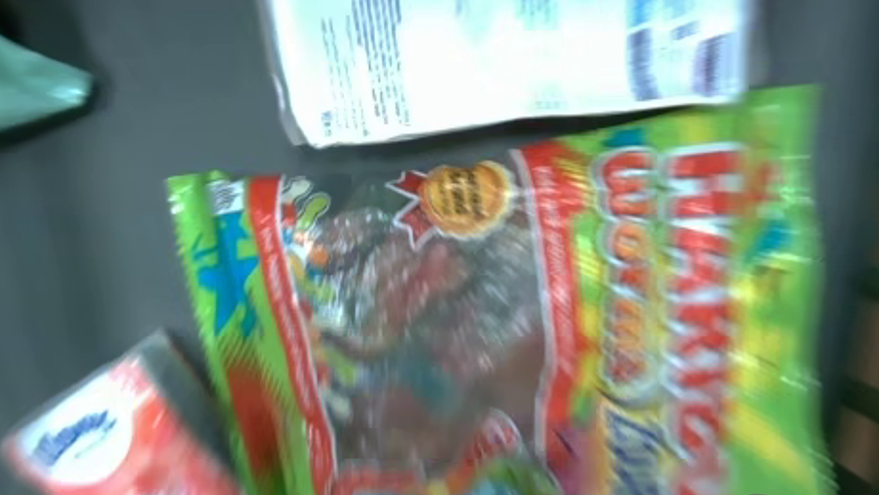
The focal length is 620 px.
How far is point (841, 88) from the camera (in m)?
0.169
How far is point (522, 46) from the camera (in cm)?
15.5
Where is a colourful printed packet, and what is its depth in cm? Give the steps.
Location: (509, 331)
Edges: (229, 403), (815, 317)
Apparent size = √((815 - 229)² + (403 - 317)²) = 592 px
Actual size ≈ 17.7 cm
Distance = focal length × actual size / apparent size = 620 × 17.7 / 592 = 18.5 cm
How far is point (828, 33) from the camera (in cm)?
16.6
